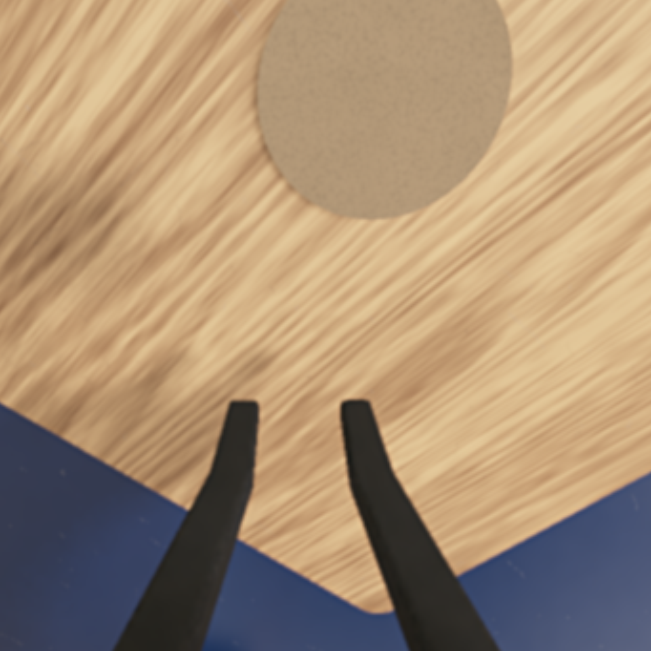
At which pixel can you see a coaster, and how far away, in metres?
(384,79), 0.156 metres

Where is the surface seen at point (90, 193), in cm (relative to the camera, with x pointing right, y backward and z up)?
(-9.6, -16.9, 5.5)

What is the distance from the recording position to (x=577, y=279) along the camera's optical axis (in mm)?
212

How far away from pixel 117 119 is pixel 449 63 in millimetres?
124

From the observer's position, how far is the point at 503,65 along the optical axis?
0.518 feet

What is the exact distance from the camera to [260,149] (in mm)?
167

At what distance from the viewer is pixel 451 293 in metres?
0.210

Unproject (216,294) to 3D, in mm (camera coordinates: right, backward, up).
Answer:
(-50, -199, 16)

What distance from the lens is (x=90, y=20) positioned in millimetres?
139

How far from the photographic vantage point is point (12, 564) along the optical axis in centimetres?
28.8

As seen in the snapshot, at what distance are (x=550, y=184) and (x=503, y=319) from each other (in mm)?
65

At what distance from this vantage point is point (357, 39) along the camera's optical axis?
0.148 metres

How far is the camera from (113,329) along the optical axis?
0.665 ft
